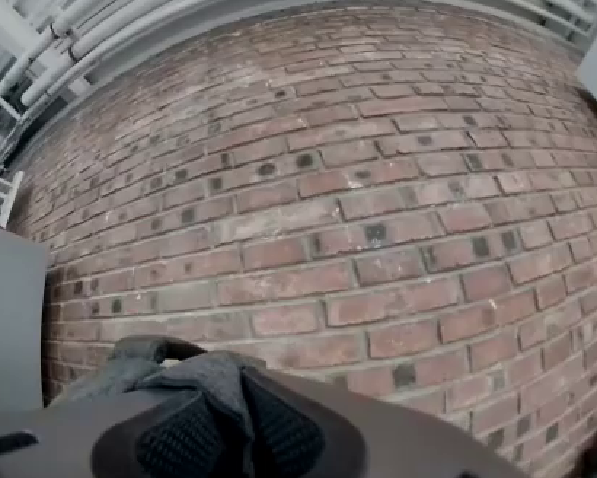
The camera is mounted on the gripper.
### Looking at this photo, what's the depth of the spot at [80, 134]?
632mm or so.

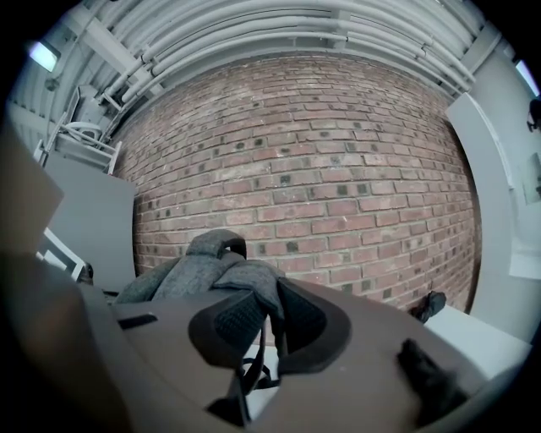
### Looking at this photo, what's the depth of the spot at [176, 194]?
504mm or so.

